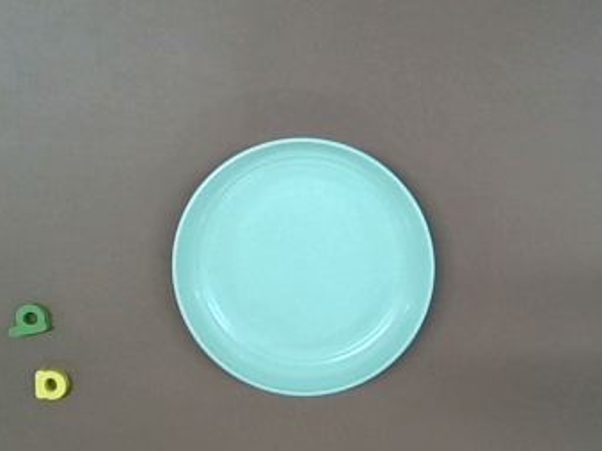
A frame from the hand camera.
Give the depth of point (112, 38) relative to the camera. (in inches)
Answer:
21.0
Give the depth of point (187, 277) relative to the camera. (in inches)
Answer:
21.1
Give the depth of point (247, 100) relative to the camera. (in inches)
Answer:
20.9
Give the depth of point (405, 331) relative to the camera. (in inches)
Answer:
20.8
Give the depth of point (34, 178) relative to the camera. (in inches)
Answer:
21.8
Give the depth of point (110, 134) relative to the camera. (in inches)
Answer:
21.4
